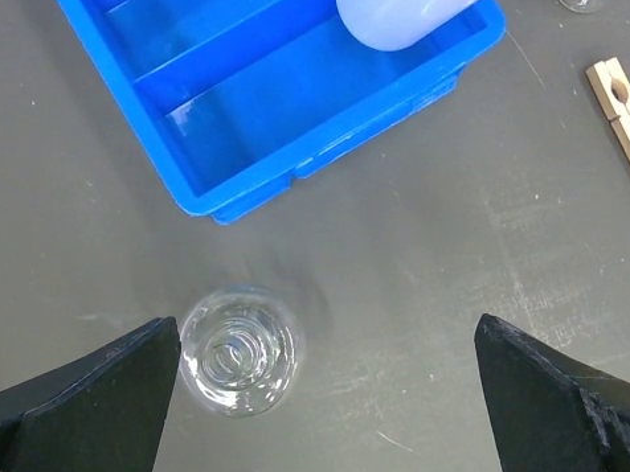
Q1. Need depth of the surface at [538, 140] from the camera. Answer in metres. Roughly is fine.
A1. 0.36 metres

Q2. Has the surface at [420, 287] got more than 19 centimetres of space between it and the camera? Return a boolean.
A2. True

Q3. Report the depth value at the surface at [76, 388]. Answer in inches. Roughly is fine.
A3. 4 inches

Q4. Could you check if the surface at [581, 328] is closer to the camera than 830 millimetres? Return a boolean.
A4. True

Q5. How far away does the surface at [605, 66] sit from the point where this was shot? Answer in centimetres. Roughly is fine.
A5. 35 centimetres

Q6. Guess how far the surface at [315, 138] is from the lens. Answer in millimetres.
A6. 273 millimetres

